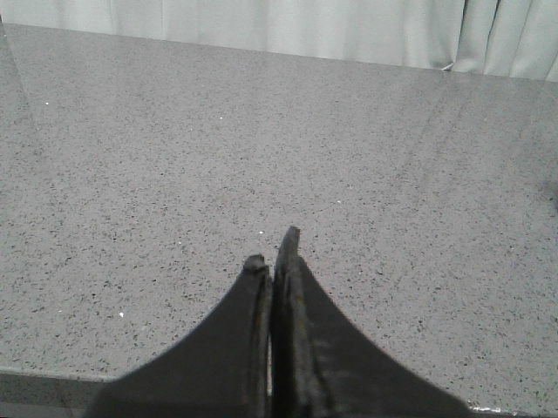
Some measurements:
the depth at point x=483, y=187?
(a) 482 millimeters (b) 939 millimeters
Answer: a
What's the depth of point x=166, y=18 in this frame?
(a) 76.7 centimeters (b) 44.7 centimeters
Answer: a
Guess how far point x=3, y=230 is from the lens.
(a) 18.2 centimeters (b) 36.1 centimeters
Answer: b
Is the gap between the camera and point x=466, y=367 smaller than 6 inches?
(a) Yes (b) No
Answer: b
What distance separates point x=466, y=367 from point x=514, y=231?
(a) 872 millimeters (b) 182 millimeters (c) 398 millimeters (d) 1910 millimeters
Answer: b
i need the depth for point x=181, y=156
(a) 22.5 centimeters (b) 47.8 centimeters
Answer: b
